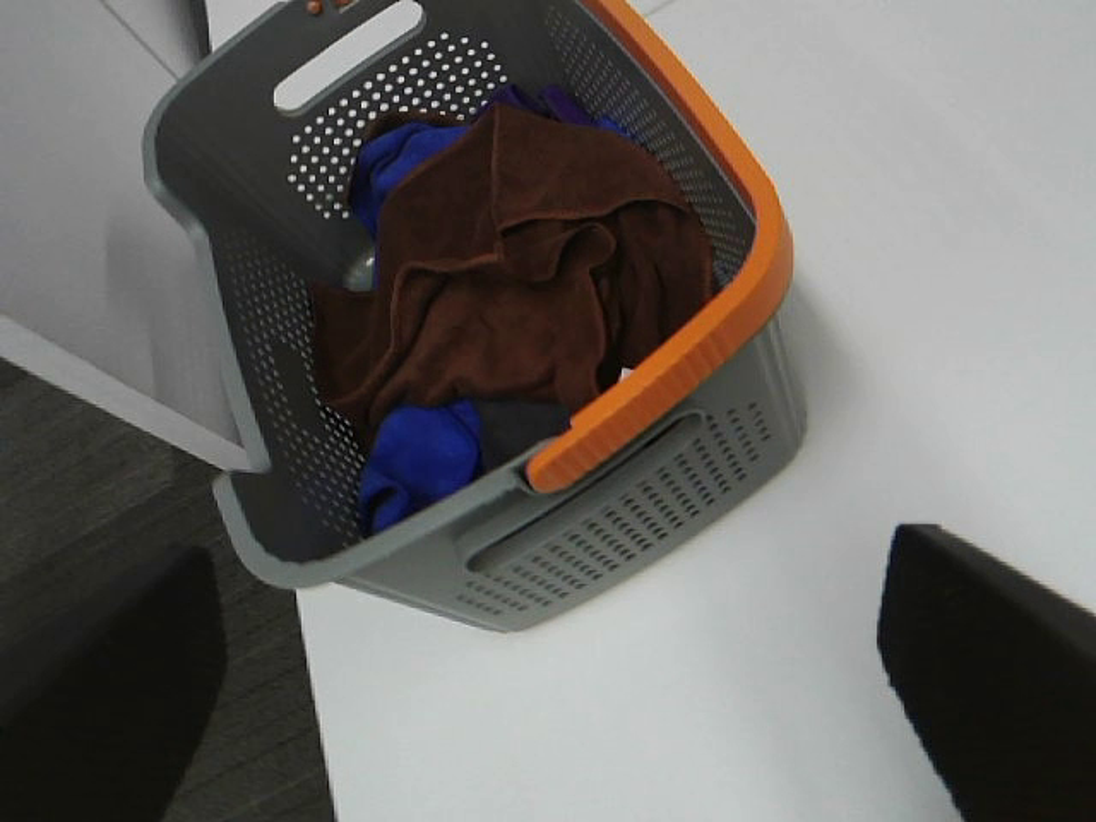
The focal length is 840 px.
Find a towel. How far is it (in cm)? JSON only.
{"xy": [514, 283], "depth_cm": 50.5}
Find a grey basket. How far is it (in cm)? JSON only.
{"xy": [634, 516], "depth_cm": 40.3}
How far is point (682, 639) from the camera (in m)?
0.448
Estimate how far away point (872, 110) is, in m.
0.551
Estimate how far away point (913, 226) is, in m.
0.502
